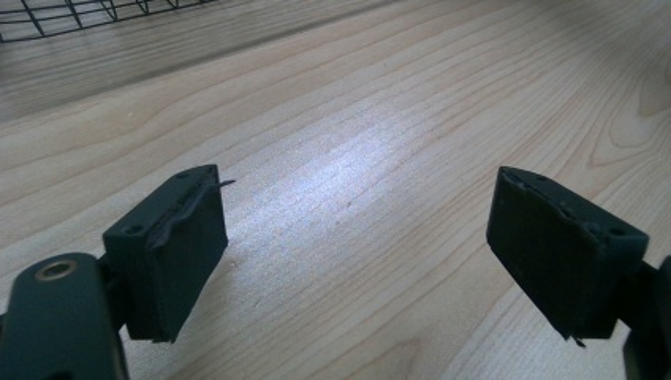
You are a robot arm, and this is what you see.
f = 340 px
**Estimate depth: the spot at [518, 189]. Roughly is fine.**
About 9 cm from the camera.

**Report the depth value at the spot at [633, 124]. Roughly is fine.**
About 21 cm.

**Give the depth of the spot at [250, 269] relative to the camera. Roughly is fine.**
I'd say 12 cm.

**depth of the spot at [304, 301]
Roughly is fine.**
The depth is 12 cm.

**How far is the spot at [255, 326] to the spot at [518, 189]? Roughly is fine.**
~9 cm

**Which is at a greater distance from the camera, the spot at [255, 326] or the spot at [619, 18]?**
I'd go with the spot at [619, 18].

